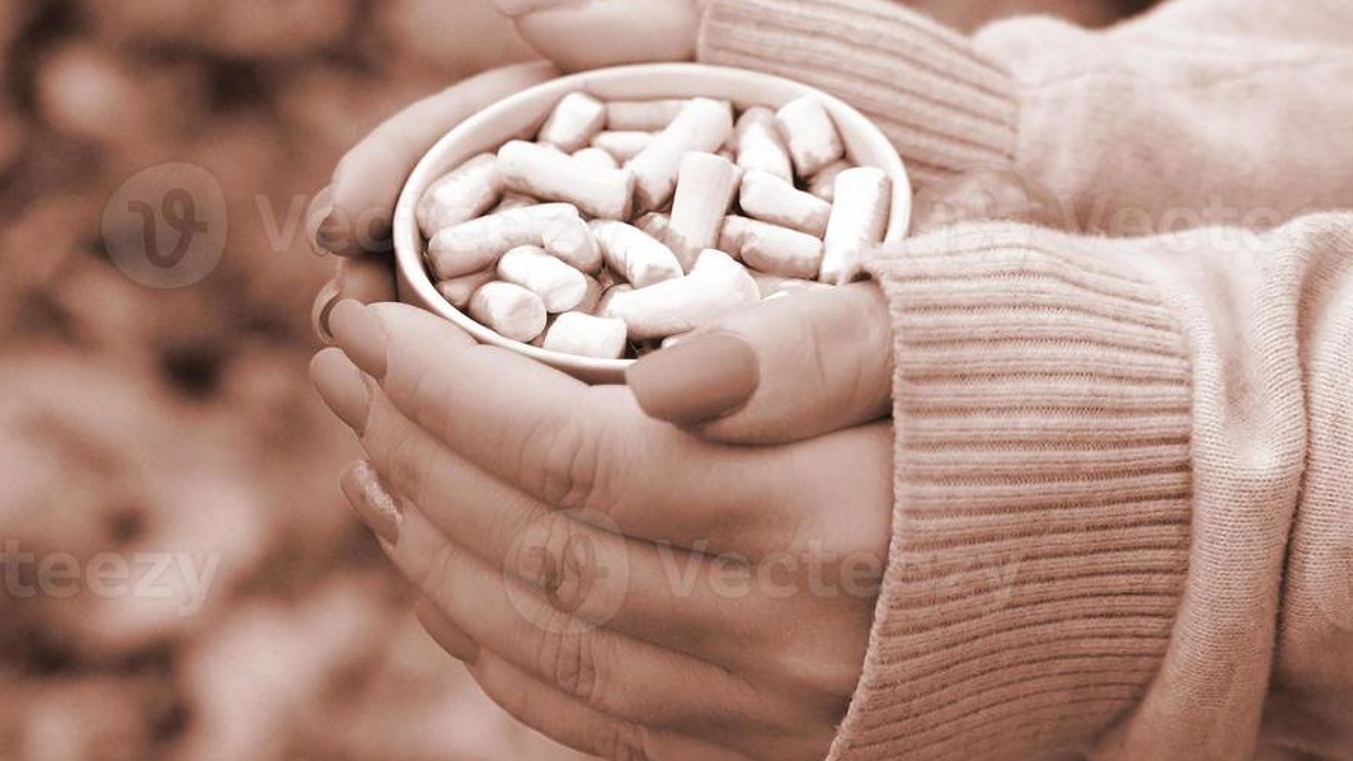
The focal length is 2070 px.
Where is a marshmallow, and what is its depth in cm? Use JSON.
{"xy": [683, 299], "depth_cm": 32.6}
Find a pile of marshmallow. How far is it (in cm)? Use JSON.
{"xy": [650, 222], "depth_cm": 36.0}
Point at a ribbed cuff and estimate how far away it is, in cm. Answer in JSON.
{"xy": [1013, 514], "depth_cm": 30.1}
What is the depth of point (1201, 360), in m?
0.313
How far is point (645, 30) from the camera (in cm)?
38.5
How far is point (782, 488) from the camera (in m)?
0.301
